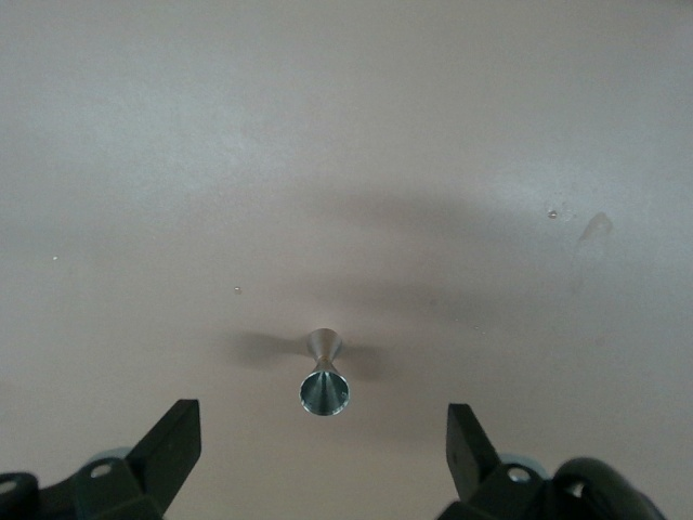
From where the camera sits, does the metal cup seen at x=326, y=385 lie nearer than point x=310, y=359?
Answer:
Yes.
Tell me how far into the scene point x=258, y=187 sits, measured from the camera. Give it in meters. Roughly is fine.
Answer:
That's 0.47 meters.
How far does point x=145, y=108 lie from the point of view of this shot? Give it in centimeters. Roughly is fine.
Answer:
It's about 44 centimeters away.
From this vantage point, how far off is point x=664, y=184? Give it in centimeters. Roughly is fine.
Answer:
Around 50 centimeters.
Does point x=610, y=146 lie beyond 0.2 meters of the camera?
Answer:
Yes.
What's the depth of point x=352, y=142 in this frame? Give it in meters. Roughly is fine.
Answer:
The depth is 0.46 meters.
